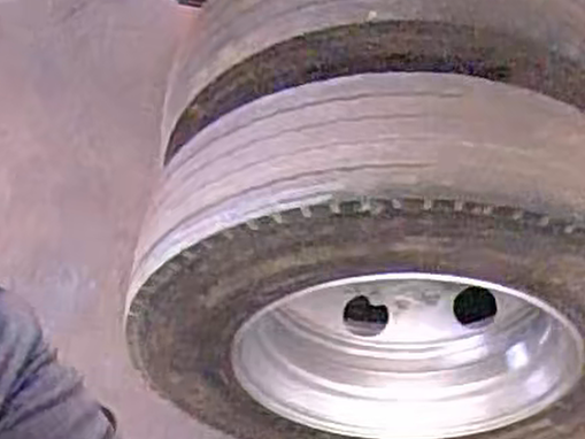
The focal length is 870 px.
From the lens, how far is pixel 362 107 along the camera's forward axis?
94.8 cm

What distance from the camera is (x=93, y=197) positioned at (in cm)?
207.8

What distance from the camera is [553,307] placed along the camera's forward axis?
0.97 meters

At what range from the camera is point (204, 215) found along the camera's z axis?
975 mm

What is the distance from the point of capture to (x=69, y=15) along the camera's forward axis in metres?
2.05

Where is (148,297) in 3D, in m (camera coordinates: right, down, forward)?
(-0.163, 0.093, 1.049)

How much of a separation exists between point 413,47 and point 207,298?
38.9 cm

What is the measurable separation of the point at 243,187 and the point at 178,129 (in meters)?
0.28

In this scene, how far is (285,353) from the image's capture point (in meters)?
1.32

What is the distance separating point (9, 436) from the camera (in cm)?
36.6

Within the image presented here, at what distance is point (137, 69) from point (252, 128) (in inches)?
42.87

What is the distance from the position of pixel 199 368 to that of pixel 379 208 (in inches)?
16.33

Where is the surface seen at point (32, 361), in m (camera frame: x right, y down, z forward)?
(-0.109, 0.062, 0.390)

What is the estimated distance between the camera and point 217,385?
1209mm

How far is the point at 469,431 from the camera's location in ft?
4.25

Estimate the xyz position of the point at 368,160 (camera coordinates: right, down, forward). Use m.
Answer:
(0.081, -0.060, 0.901)
